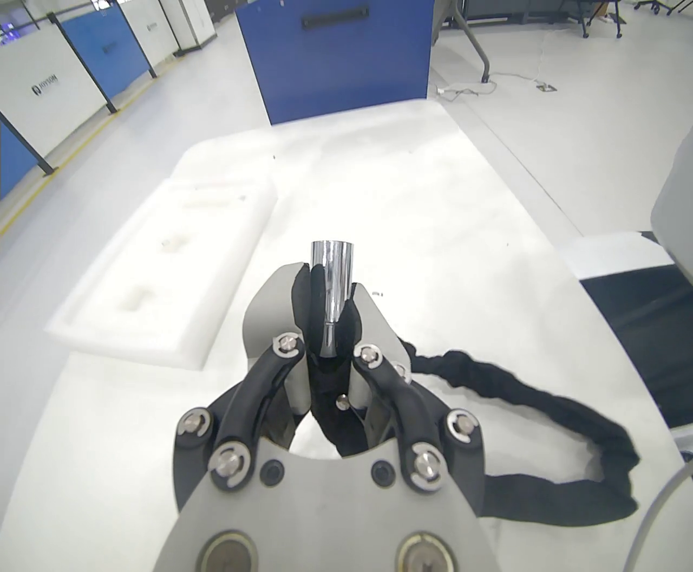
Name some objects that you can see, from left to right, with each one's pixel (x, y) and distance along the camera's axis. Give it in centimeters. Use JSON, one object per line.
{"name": "blue partition panel", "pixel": [103, 39], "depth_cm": 297.0}
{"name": "white partition panel", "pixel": [146, 18], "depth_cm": 370.9}
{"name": "white foam block", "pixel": [161, 291], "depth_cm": 30.1}
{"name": "white partition panel", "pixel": [175, 17], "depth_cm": 413.6}
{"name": "white partition panel", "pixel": [202, 24], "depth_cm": 448.7}
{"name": "blue partition panel", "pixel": [308, 58], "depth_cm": 55.9}

